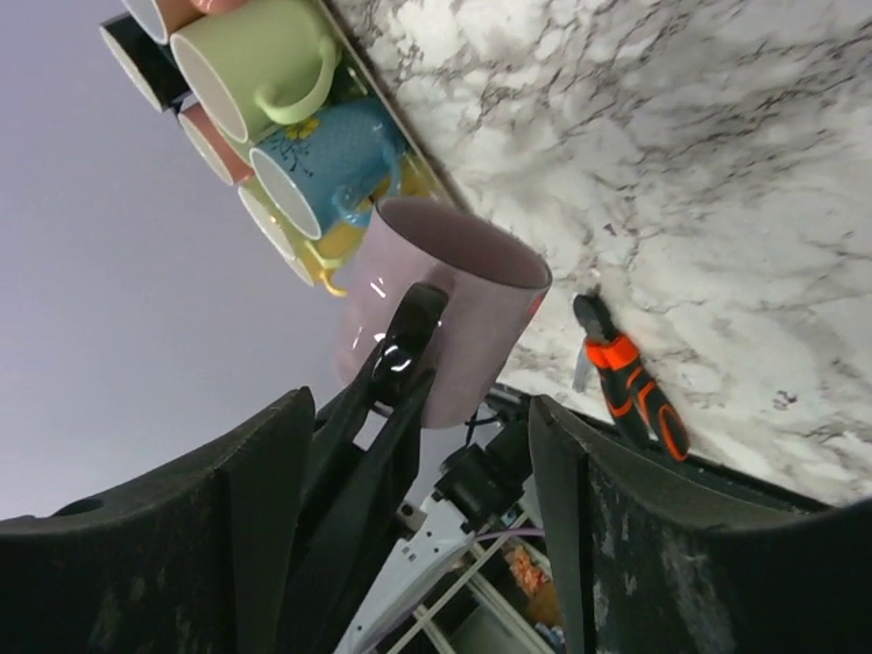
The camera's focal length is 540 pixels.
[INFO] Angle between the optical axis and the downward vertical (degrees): 74
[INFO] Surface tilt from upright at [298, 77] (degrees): 12
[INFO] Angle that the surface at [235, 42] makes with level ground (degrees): 85
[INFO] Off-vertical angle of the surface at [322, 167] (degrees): 7
